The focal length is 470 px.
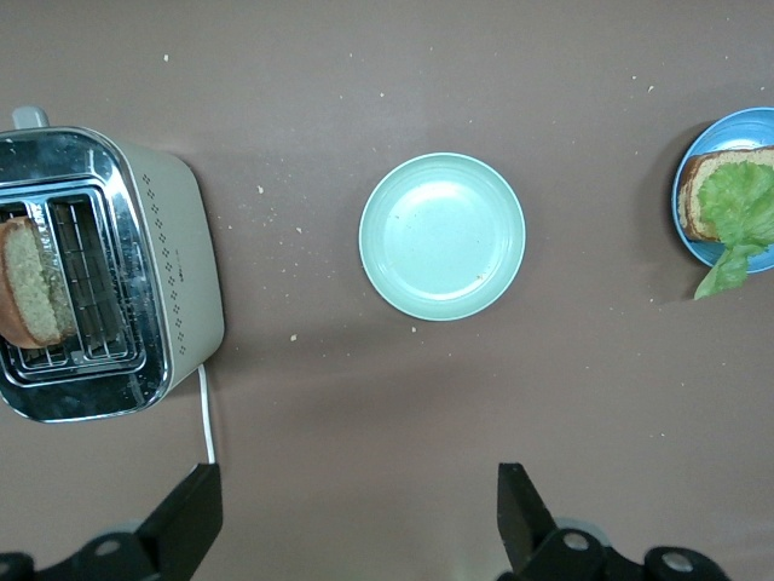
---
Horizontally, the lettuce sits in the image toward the right.
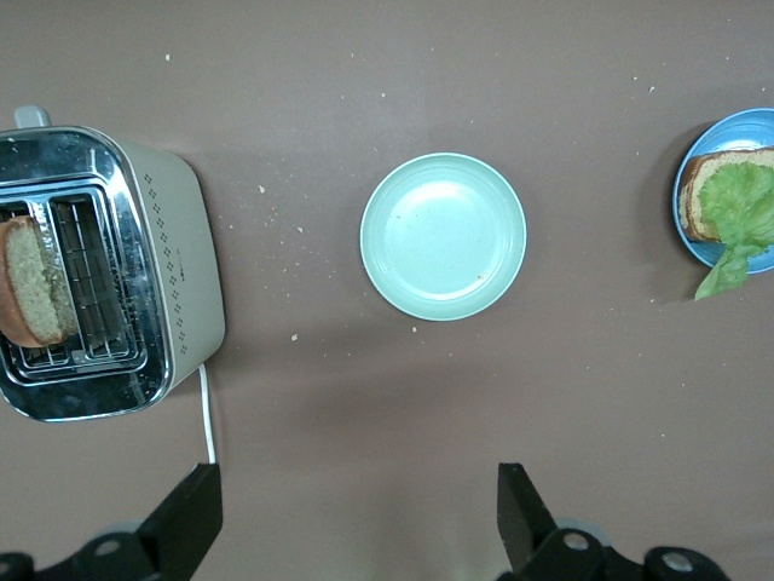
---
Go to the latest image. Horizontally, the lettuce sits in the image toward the right.
